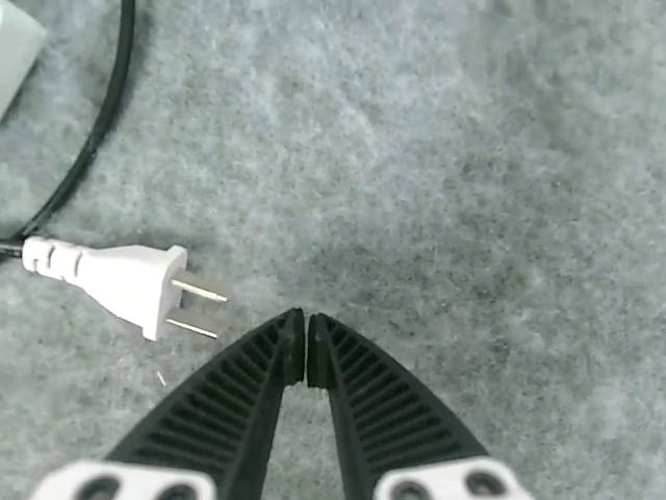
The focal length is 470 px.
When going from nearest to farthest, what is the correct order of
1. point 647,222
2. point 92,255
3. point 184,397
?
point 184,397
point 92,255
point 647,222

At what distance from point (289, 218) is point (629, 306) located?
10.9cm

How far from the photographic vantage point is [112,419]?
0.133m

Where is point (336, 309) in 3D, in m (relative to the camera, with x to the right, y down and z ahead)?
(-0.002, 0.017, 0.138)

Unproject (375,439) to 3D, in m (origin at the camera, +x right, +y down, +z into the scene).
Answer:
(0.006, 0.035, 0.086)

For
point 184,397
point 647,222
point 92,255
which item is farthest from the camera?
point 647,222

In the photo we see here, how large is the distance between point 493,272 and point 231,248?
0.078 m

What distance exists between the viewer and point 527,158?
0.140m

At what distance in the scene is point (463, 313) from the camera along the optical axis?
14.2 centimetres

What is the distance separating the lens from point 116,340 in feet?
0.432

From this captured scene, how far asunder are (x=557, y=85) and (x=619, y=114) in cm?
2.2

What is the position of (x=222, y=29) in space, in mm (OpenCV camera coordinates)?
(-33, -59, 127)

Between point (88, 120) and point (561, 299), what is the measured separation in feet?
0.474

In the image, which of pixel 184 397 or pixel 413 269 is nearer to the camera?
pixel 184 397

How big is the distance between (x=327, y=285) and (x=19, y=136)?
9.1 cm

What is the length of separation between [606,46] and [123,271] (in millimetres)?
150

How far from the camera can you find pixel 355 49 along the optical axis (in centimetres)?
13.1

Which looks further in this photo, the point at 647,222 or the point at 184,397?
the point at 647,222

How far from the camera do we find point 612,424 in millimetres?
151

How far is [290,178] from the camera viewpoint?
13.3 cm

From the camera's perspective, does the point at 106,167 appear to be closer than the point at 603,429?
Yes

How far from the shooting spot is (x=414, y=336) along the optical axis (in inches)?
5.55

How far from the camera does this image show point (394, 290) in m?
0.139
